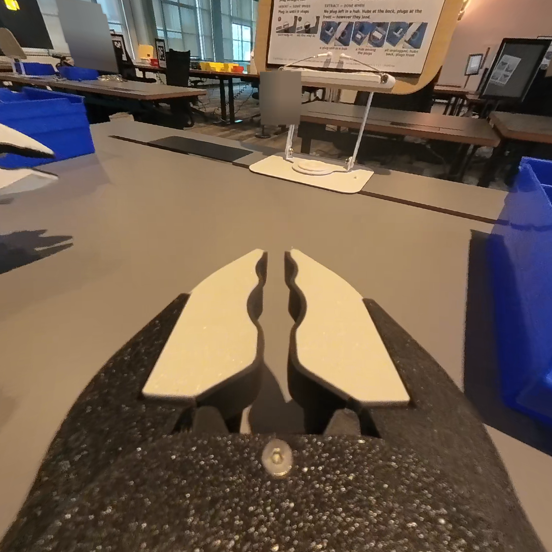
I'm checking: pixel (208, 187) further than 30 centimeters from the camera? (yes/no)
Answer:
Yes.
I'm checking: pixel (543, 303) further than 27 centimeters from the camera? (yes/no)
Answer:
No.
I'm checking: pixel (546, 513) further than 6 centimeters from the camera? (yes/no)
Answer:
Yes.
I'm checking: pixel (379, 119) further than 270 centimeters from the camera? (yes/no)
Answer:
No.
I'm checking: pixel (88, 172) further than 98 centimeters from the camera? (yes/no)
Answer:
No.
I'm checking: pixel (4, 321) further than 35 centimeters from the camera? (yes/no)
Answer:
No.
